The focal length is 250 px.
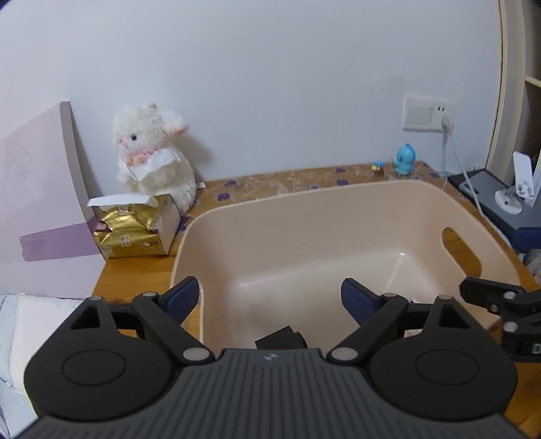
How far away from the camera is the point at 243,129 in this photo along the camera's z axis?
0.51 metres

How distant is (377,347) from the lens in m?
0.07

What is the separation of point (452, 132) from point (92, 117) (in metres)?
0.92

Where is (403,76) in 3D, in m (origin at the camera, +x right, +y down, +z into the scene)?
(0.303, -0.330, 0.454)

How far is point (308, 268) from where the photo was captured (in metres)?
0.33

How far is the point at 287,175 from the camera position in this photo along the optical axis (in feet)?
1.83

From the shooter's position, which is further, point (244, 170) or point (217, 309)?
point (244, 170)

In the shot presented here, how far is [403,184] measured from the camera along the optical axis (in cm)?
27.7

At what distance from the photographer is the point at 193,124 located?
490 mm

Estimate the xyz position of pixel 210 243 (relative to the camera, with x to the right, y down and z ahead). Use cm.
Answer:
(-6.7, 2.6, 27.1)

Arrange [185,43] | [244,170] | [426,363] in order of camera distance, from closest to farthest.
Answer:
[426,363] → [185,43] → [244,170]

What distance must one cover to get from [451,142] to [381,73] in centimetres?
27.0

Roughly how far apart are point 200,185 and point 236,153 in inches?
4.24

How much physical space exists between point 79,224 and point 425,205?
68.6 cm

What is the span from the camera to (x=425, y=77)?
45.1cm

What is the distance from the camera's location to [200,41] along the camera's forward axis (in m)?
0.39

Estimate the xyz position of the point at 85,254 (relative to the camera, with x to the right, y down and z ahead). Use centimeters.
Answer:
(-48.0, 9.0, 51.8)

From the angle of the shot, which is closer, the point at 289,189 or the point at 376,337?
the point at 376,337

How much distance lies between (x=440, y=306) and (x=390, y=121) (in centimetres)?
56.1

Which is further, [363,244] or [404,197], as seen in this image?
[363,244]

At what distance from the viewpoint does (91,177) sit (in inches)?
20.52

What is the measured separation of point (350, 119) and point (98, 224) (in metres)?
0.55

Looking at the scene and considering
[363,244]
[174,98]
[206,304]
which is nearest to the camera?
[206,304]
